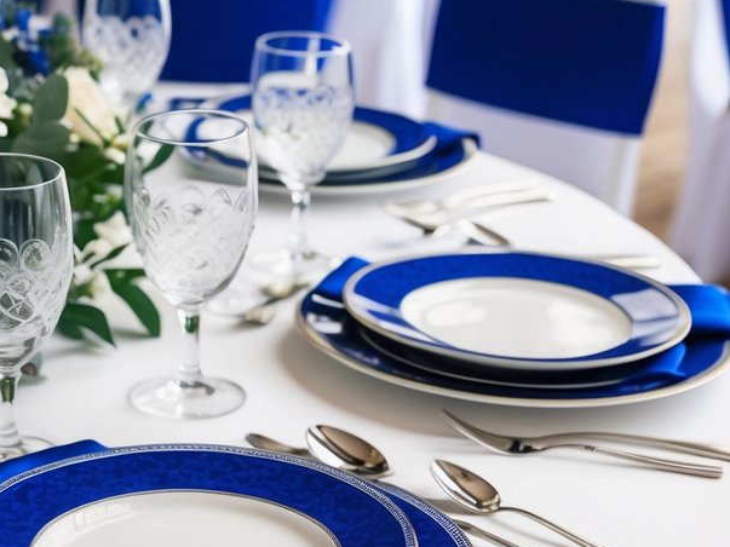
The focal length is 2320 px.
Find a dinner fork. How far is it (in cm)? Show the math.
Pixel: (596, 445)
Endpoints: (443, 416), (729, 458)
Size in pixels = sqrt((729 - 443)^2 + (458 - 416)^2) = 289 px
Actual size ≈ 18.5 cm
Distance from the camera = focal length * actual size / size in pixels = 2320 * 18.5 / 289 = 148.5 cm
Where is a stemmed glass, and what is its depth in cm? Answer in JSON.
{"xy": [0, 277], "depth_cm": 136.8}
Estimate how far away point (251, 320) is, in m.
1.708
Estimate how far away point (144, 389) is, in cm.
157.1
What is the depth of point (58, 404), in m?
1.552
